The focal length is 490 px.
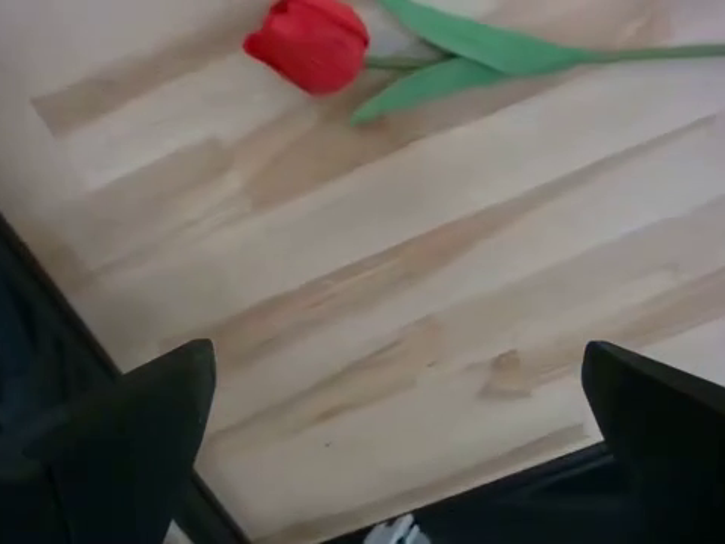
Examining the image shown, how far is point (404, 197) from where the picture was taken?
0.25 m

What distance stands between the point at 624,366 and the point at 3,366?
0.841 feet

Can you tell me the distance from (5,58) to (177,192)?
0.290 feet

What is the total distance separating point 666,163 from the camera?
0.26m

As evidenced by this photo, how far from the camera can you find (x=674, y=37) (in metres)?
0.23

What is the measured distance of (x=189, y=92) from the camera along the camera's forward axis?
22.2 cm

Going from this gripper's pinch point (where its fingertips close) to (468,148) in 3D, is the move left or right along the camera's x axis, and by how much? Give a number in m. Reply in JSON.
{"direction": "right", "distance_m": 0.044}

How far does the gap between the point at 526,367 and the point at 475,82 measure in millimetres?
174

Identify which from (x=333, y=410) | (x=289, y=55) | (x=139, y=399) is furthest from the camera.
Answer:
(x=333, y=410)

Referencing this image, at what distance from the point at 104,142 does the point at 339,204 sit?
4.49 inches

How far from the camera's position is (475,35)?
8.68 inches

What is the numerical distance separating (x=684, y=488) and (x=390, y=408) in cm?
23.8

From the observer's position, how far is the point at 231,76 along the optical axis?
221mm

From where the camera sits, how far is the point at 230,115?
22.7cm

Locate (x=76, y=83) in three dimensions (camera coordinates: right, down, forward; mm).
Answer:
(-127, -84, 215)

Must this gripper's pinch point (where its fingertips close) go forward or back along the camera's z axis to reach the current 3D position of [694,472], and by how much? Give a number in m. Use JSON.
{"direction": "back", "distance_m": 0.033}

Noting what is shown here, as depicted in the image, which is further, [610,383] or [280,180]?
[280,180]

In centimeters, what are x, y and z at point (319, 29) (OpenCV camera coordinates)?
(-1.8, -9.9, 20.0)

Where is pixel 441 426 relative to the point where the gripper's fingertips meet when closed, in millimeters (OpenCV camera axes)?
(43, 81, 209)

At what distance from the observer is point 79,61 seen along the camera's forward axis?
0.21 meters

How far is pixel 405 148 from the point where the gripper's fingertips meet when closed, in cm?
15.6

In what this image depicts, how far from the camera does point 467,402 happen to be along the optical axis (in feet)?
1.02

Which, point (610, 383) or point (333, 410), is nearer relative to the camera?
point (610, 383)

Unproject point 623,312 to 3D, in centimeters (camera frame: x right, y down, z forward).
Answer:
(15.7, 2.4, 29.5)

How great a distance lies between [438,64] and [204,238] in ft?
0.46

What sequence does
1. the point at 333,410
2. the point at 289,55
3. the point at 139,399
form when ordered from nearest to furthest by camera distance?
1. the point at 139,399
2. the point at 289,55
3. the point at 333,410
